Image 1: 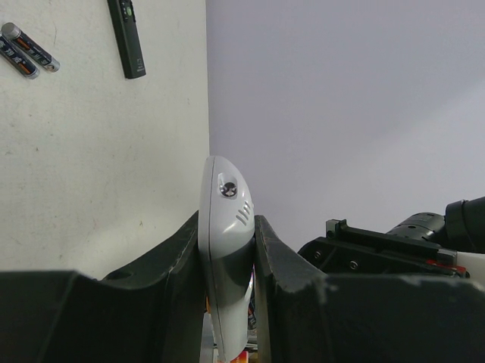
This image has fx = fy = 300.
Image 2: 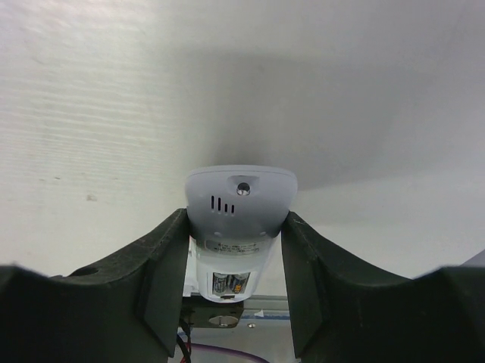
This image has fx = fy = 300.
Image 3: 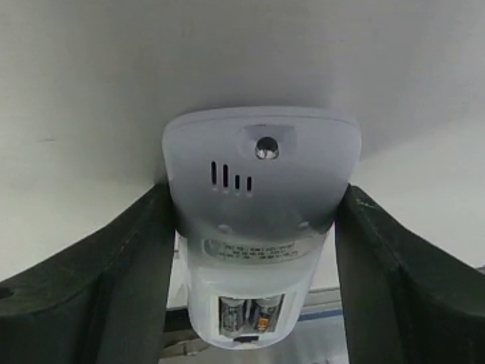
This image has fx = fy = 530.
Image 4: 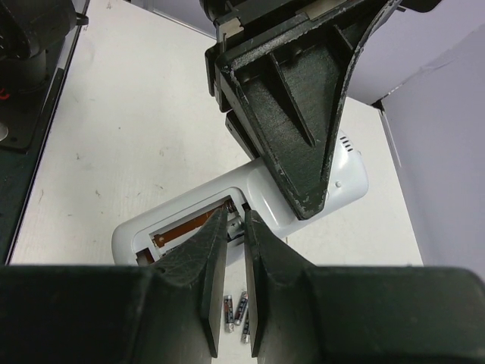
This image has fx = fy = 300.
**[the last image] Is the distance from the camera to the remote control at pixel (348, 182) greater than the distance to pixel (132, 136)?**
No.

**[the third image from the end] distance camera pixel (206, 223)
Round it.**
It's roughly 13 cm from the lens.

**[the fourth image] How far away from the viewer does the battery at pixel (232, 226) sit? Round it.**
About 15 cm.

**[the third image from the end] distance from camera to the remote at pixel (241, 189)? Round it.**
12 cm or so.

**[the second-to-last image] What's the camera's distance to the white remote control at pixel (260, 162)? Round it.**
About 12 cm.

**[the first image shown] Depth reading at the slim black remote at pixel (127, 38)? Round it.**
Close to 34 cm.

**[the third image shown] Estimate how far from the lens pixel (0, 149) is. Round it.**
Roughly 11 cm.

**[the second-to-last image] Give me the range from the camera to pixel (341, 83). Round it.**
Somewhere near 12 cm.

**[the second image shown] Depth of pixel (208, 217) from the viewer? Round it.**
Depth: 13 cm.

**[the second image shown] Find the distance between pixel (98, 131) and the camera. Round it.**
Roughly 13 cm.

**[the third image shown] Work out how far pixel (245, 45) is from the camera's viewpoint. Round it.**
10 cm or so.

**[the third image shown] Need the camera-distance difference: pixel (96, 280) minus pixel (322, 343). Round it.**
I'd say -37 cm.

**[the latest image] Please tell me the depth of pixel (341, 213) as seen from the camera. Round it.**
Roughly 56 cm from the viewpoint.

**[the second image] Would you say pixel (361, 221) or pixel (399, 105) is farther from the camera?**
I think pixel (361, 221).

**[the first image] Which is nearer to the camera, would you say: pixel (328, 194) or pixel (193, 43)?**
Pixel (193, 43), by the look of it.

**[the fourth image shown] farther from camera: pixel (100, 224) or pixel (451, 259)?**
I'd go with pixel (451, 259).

